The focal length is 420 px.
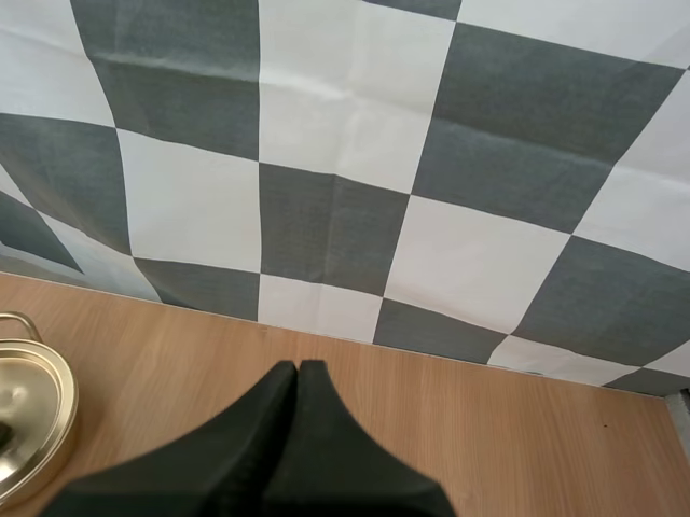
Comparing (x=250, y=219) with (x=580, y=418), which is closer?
(x=250, y=219)

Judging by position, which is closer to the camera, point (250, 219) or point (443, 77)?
point (443, 77)

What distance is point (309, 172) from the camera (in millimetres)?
422

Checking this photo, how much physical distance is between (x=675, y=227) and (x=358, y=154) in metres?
0.287

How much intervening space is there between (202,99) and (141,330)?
0.311m

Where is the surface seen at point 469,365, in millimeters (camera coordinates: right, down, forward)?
(164, 138, 559)

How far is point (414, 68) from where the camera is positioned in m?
0.334

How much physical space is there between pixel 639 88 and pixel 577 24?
0.218ft

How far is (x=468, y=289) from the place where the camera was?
471 mm

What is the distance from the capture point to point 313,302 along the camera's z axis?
1.778ft

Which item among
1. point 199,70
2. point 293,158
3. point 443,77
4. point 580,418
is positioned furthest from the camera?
point 580,418

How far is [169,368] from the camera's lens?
50.9 centimetres

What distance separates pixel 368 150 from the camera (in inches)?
15.51

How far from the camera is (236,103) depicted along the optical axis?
387 mm

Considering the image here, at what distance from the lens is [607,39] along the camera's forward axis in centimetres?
28.3

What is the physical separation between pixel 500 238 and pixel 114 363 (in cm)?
46.9

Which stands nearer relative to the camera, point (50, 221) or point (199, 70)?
point (199, 70)

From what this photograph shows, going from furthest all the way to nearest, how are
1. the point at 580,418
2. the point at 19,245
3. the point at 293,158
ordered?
the point at 19,245 → the point at 580,418 → the point at 293,158

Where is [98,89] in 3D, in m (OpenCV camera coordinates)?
(-0.240, -0.167, 0.399)

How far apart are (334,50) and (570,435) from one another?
513mm

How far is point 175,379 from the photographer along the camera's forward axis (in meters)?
0.502

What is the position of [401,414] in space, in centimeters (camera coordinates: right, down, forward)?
(6.6, 18.4, 50.7)

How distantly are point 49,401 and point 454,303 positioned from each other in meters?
0.439
